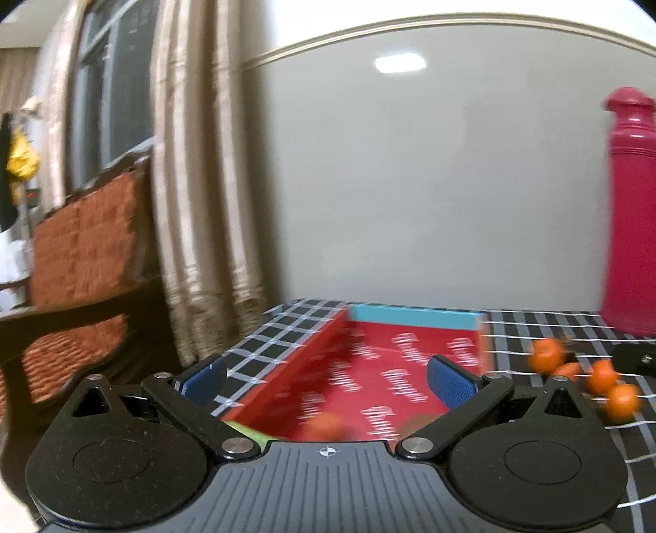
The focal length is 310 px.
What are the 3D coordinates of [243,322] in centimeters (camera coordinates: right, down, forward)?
(-17.9, 8.4, 63.0)

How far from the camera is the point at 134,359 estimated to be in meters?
0.60

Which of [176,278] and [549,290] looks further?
[176,278]

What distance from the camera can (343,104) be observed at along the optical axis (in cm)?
51.4

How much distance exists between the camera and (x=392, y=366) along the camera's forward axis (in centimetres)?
33.6

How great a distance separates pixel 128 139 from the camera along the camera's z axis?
1071mm

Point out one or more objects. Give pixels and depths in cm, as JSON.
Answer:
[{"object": "red box", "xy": [394, 369], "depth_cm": 32.9}, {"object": "wooden sofa", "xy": [82, 262], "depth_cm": 76.2}]

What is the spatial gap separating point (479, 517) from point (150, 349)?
0.76 metres

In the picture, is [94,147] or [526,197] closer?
[526,197]

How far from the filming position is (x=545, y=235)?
1.383 feet

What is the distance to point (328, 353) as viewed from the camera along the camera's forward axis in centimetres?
33.3

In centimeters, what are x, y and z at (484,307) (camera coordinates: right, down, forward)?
(27.9, 4.4, 49.6)

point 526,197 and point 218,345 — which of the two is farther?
point 218,345

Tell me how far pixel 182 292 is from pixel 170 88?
429 millimetres

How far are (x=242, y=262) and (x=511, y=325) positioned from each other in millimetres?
501

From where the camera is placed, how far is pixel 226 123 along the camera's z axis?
52.5 cm

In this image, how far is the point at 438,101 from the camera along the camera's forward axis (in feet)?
1.45

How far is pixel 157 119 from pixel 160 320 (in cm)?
44.8
